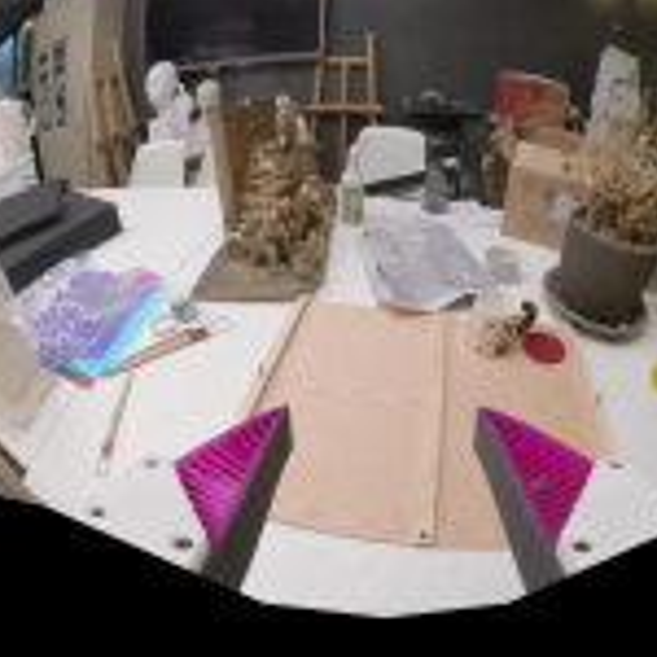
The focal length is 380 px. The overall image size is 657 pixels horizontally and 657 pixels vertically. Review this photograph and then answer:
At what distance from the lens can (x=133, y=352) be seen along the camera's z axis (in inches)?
26.91

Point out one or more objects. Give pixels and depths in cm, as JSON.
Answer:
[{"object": "white table", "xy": [378, 580], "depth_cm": 37.4}, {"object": "purple sheet", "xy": [94, 317], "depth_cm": 71.1}, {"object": "beige mat", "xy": [378, 387], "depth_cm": 60.9}, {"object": "wooden model", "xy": [282, 208], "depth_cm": 77.2}]

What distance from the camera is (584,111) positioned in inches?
78.33

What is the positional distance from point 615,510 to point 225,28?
300.3 cm

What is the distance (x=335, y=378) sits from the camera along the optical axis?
631 millimetres

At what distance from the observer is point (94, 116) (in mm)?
2087

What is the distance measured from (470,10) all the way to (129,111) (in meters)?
2.743

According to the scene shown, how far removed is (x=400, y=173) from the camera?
1911mm

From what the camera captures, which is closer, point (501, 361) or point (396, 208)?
point (501, 361)

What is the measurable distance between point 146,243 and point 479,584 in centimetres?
115.1

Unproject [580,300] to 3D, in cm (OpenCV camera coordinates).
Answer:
(51.1, -4.3, 66.2)

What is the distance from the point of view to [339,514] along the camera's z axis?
0.446 metres

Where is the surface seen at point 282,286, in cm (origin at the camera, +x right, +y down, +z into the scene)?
(-9.6, -8.4, 78.5)

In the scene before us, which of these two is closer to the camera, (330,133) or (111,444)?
(111,444)

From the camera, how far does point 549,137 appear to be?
900mm

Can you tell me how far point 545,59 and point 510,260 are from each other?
2199mm

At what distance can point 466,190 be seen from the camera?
1904 mm

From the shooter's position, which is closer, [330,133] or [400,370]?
[400,370]
